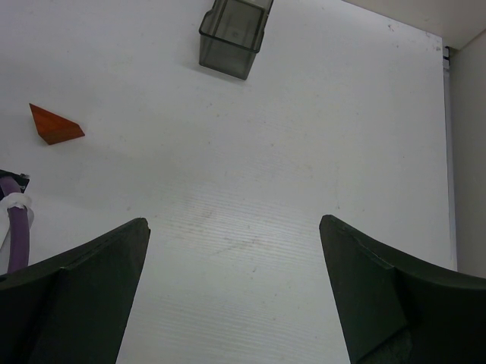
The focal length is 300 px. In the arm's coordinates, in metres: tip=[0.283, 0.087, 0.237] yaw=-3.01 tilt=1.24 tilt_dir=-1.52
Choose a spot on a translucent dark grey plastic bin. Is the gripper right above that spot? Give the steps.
Translucent dark grey plastic bin: at (231, 28)
Where the gripper would land: (202, 265)
Offset right in the picture: about 0.029 m
Offset up in the picture: about 0.339 m
Picture right, in the arm's axes = (cos(yaw), sin(yaw)) = (cos(-3.01), sin(-3.01)) = (-0.991, -0.131)
Picture up, in the arm's axes = (-sin(yaw), cos(yaw)) = (0.131, -0.991)
Move = offset right * picture right + offset up * picture up = 0.029 * (-0.991, -0.131) + 0.339 * (0.131, -0.991) = (0.016, -0.340) m
Target = tip + move = (0.283, 0.087) + (0.016, -0.340) = (0.299, -0.253) m
Distance to move = sqrt(0.016^2 + (-0.340)^2) = 0.340 m
Lined up (within 0.02 m)? 0.340 >= 0.02, so no
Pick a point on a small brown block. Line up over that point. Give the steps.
Small brown block: at (55, 129)
Where the gripper would land: (202, 265)
Offset right in the picture: about -0.172 m
Offset up in the picture: about 0.143 m
Picture right, in the arm's axes = (cos(yaw), sin(yaw)) = (cos(-3.01), sin(-3.01)) = (-0.991, -0.131)
Picture up, in the arm's axes = (-sin(yaw), cos(yaw)) = (0.131, -0.991)
Move = offset right * picture right + offset up * picture up = -0.172 * (-0.991, -0.131) + 0.143 * (0.131, -0.991) = (0.189, -0.119) m
Target = tip + move = (0.283, 0.087) + (0.189, -0.119) = (0.472, -0.032) m
Distance to move = sqrt(0.189^2 + (-0.119)^2) = 0.223 m
Lined up before moving (within 0.02 m)? 0.223 >= 0.02, so no
